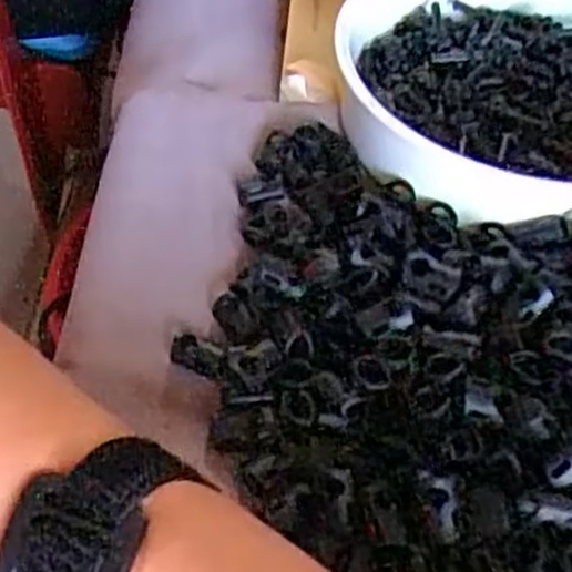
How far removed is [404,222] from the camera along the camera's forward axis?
0.35 metres

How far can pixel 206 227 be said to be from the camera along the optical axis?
1.187 feet

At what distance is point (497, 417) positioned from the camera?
0.982 ft

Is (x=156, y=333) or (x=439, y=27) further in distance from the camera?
(x=439, y=27)

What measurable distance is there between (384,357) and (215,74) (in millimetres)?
181

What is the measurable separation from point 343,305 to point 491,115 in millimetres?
133

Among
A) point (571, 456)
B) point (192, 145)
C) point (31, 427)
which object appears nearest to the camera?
point (31, 427)

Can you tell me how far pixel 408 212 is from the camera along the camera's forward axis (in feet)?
1.17

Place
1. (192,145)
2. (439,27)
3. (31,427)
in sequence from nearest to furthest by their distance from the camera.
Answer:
(31,427) → (192,145) → (439,27)

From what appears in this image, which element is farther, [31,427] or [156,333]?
[156,333]

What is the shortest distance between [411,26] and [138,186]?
0.16 metres

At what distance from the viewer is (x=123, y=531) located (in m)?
0.23

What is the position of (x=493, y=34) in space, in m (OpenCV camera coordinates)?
(0.100, -0.122, 0.421)

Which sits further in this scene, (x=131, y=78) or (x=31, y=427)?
(x=131, y=78)

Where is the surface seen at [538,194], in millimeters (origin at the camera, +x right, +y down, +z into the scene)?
(94, -37, 346)

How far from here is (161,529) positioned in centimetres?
22.8

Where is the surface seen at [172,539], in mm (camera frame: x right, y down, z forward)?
(-30, 62, 225)

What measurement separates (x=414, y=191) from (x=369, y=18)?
0.347ft

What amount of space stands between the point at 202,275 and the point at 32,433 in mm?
120

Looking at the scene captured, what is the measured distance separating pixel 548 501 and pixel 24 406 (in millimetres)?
158

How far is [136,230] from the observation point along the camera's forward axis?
0.35 metres

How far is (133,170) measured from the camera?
37.2 centimetres

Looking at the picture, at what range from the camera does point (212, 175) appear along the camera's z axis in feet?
1.24
